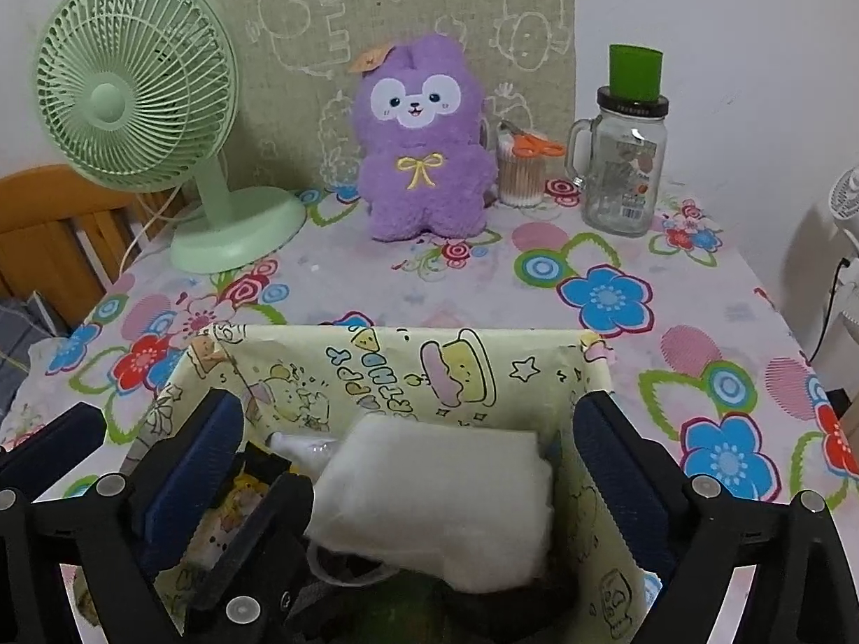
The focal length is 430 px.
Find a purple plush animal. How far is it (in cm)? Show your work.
Pixel: (428, 173)
Endpoints: (360, 142), (478, 133)
Size in pixels = √((478 - 360)² + (142 - 133)²) = 118 px
True size ≈ 11.9 cm
Depth = focal length × true size / size in pixels = 430 × 11.9 / 118 = 43.4 cm
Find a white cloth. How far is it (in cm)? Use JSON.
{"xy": [455, 505], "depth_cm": 13.8}
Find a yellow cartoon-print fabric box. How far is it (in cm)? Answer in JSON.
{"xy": [296, 378], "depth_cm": 21.0}
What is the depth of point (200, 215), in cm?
49.3
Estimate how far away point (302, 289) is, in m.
0.388
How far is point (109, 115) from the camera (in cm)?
27.4
